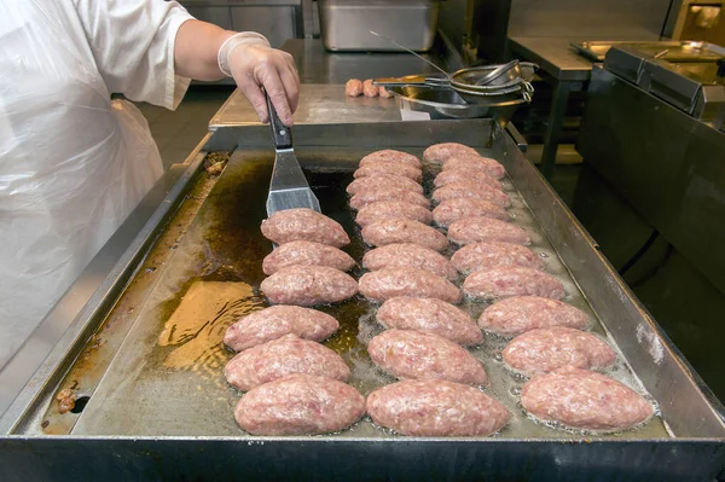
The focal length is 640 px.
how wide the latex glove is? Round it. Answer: 10 cm
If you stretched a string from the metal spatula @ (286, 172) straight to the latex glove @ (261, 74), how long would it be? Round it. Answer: 16 cm
